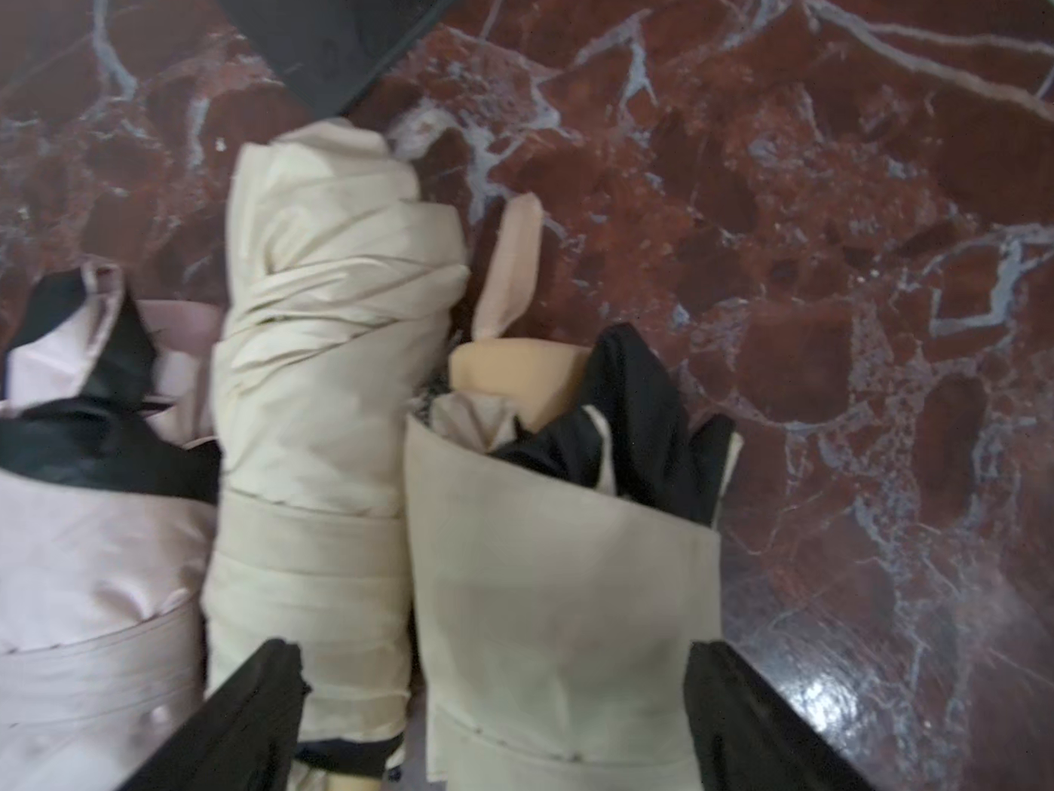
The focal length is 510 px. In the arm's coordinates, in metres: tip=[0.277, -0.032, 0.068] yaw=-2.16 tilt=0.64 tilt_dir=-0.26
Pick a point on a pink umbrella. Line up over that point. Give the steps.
Pink umbrella: pixel (73, 558)
Spot straight below the gripper: (508, 639)
Gap right in the picture ~ -0.116 m
Gap up in the picture ~ 0.009 m
Picture right, in the arm's axes = (cos(yaw), sin(yaw)) = (cos(-2.16), sin(-2.16)) = (-0.556, -0.831)
Picture up, in the arm's axes = (-sin(yaw), cos(yaw)) = (0.831, -0.556)
Move = gap right * picture right + gap up * picture up = -0.116 * (-0.556, -0.831) + 0.009 * (0.831, -0.556) = (0.072, 0.091) m
New position = tip + move = (0.277, -0.032) + (0.072, 0.091) = (0.349, 0.059) m
Distance to move = sqrt(0.072**2 + 0.091**2) = 0.116 m
Lined up already (within 0.02 m)? 0.116 >= 0.02, so no
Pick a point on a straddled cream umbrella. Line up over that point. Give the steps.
Straddled cream umbrella: pixel (568, 579)
Spot straight below the gripper: (508, 639)
Gap right in the picture ~ 0.012 m
Gap up in the picture ~ 0.012 m
Picture right, in the arm's axes = (cos(yaw), sin(yaw)) = (cos(-2.16), sin(-2.16)) = (-0.556, -0.831)
Picture up, in the arm's axes = (-sin(yaw), cos(yaw)) = (0.831, -0.556)
Move = gap right * picture right + gap up * picture up = 0.012 * (-0.556, -0.831) + 0.012 * (0.831, -0.556) = (0.003, -0.017) m
New position = tip + move = (0.277, -0.032) + (0.003, -0.017) = (0.280, -0.049) m
Distance to move = sqrt(0.003**2 + (-0.017)**2) = 0.017 m
Lined up already (within 0.02 m)? 0.017 < 0.02, so yes
